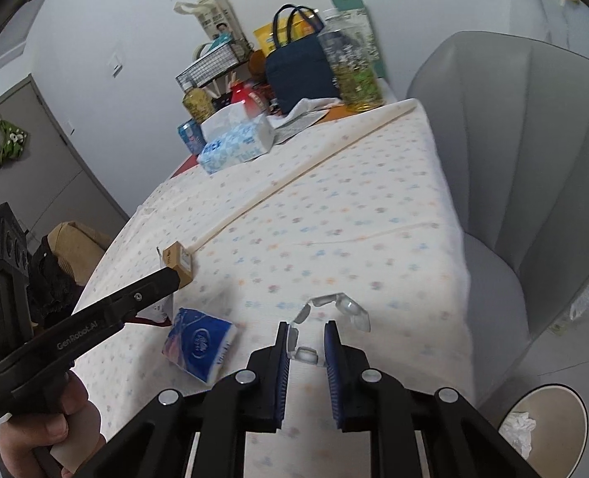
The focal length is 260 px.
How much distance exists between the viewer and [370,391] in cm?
6.5

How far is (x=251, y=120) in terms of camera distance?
0.435 meters

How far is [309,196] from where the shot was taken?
11.91 inches

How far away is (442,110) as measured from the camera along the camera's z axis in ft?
1.319

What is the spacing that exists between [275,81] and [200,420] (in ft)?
2.152

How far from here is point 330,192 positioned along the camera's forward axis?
289 mm

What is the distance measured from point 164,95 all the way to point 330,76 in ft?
2.858

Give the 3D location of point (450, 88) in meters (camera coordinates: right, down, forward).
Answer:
(0.301, -0.308, 0.370)

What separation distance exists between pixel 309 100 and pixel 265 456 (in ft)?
2.037

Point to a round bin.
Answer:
(549, 430)

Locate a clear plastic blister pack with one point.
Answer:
(341,305)

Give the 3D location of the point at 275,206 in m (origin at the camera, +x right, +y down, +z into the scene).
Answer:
(-0.024, -0.041, 0.315)

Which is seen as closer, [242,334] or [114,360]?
[242,334]

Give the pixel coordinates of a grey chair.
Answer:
[532,165]

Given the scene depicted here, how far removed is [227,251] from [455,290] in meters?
0.236

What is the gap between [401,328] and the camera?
0.150 m

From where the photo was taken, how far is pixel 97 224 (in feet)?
4.827

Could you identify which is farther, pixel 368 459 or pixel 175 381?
pixel 175 381

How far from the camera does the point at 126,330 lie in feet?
0.880

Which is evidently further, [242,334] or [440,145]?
[440,145]
